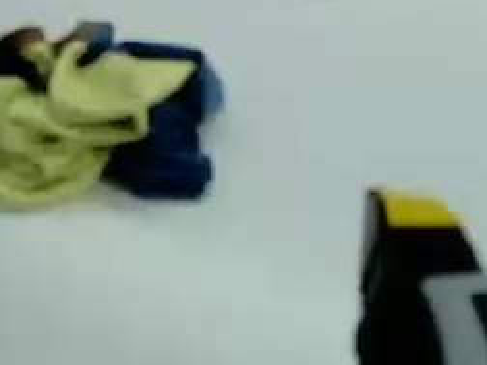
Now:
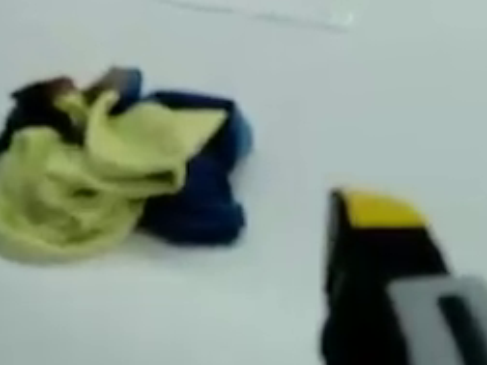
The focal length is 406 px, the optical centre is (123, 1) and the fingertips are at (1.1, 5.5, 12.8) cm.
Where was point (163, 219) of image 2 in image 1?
[128, 168]
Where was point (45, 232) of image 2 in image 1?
[8, 178]
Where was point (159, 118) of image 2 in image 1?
[124, 67]
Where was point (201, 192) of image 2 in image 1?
[166, 141]
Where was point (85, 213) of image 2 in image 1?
[49, 160]
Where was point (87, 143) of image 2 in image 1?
[51, 89]
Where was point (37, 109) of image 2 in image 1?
[7, 60]
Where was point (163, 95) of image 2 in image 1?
[130, 45]
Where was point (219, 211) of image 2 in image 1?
[184, 162]
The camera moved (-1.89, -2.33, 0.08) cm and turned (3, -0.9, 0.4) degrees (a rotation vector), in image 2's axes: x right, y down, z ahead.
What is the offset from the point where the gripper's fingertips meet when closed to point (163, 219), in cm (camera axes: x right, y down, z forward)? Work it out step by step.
Same point in image 1: (128, 168)
Lens distortion: too large to triangulate
Estimated depth ~ 24.9 cm
Right of the camera ~ 2.7 cm
Down from the camera ~ 14.9 cm
From the fingertips = (right, down, depth) - fingertips = (2.7, 14.9, 24.9) - (1.1, 5.5, 12.8) = (1.6, 9.4, 12.1) cm
Between the fingers? no
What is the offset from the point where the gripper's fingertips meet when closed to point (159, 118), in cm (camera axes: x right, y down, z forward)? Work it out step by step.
Same point in image 1: (124, 67)
Lens distortion: too large to triangulate
Estimated depth ~ 27.7 cm
Right of the camera ~ 2.5 cm
Down from the camera ~ 8.3 cm
From the fingertips = (right, down, depth) - fingertips = (2.5, 8.3, 27.7) - (1.1, 5.5, 12.8) = (1.4, 2.8, 14.9) cm
Between the fingers? no
